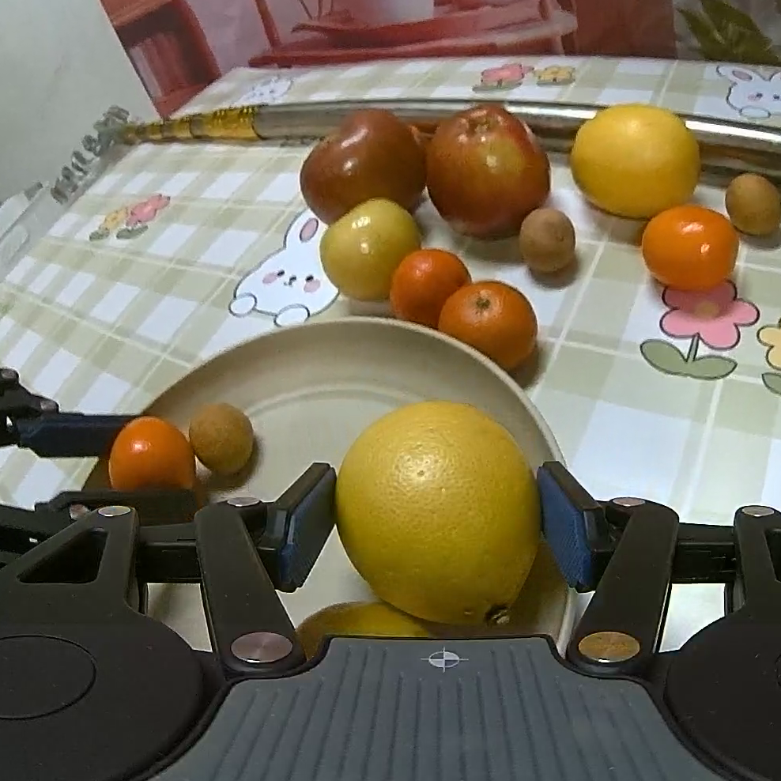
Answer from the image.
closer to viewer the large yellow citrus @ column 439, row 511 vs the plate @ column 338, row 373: large yellow citrus
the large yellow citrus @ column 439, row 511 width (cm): 4
